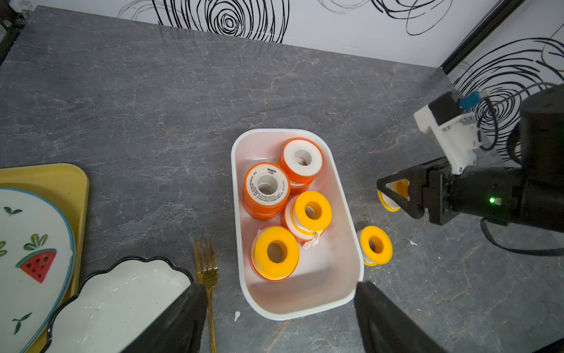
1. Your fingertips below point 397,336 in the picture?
No.
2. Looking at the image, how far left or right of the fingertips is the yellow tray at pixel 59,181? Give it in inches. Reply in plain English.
Should be 12.1 inches left.
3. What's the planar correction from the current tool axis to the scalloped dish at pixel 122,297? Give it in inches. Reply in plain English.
Just 7.4 inches left and 5.3 inches down.
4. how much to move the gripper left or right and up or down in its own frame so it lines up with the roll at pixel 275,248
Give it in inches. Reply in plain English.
Shift 0.3 inches left and 4.8 inches down.
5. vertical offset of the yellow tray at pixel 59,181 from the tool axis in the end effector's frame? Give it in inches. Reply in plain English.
Move 1.6 inches down.
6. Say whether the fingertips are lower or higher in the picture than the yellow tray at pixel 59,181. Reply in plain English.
The fingertips are lower in the picture.
